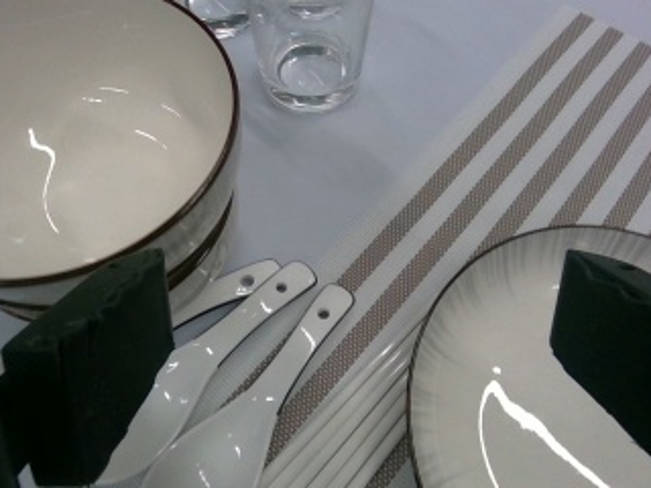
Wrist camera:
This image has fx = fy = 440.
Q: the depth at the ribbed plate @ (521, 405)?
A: Approximately 0.207 m
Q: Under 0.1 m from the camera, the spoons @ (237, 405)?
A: No
